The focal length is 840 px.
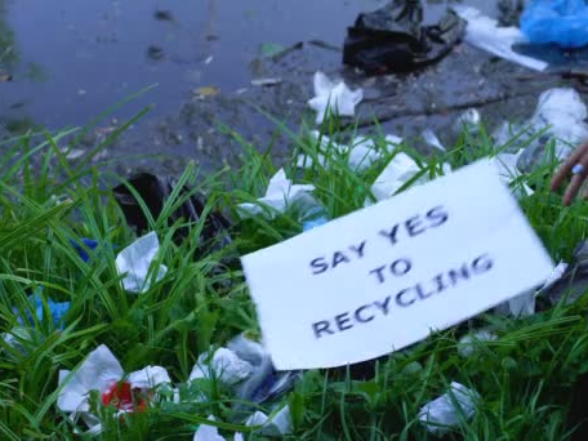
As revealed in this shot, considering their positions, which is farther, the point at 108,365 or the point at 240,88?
the point at 240,88

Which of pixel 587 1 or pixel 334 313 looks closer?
pixel 334 313

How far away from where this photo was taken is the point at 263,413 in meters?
1.74

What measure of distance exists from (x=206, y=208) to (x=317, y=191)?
0.38 metres

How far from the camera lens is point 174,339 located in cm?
195

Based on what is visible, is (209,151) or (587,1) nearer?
(209,151)

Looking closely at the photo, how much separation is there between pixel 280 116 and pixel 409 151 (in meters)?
1.12

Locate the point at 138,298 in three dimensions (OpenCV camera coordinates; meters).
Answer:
(-0.36, 0.18, 1.92)

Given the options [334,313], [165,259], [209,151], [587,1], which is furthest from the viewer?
[587,1]

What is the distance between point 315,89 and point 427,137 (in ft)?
2.14

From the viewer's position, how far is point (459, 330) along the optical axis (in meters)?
1.91

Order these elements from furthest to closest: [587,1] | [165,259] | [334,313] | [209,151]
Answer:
[587,1]
[209,151]
[165,259]
[334,313]

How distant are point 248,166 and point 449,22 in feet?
6.46

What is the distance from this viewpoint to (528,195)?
228cm

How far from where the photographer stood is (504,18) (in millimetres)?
4344

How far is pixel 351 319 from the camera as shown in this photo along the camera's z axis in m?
1.71

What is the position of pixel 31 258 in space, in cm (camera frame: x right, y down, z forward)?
(-67, 10, 213)

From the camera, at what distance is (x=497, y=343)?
1.74 meters

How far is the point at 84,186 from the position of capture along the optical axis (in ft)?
9.09

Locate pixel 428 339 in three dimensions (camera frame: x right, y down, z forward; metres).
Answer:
(0.29, 0.26, 1.81)

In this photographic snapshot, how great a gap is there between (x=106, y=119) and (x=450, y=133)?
1465 millimetres

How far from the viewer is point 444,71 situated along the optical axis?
3.87 metres

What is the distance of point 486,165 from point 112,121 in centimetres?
218
